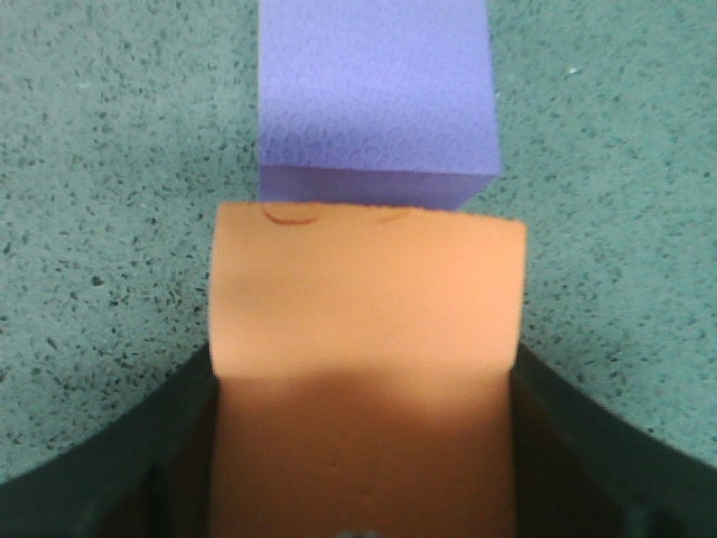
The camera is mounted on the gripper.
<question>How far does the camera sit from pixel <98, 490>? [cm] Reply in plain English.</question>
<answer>The estimated depth of pixel <98, 490> from the camera is 6.5cm.</answer>
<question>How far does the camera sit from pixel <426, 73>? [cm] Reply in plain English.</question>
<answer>The estimated depth of pixel <426, 73> from the camera is 14.0cm.</answer>
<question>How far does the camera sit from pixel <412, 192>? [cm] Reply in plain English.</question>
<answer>The estimated depth of pixel <412, 192> from the camera is 14.6cm.</answer>
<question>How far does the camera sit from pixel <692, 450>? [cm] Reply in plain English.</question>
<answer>The estimated depth of pixel <692, 450> from the camera is 19.1cm.</answer>
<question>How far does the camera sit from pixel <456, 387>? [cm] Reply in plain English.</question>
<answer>The estimated depth of pixel <456, 387> from the camera is 9.8cm.</answer>
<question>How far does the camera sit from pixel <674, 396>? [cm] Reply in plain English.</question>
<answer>The estimated depth of pixel <674, 396> from the camera is 19.5cm.</answer>
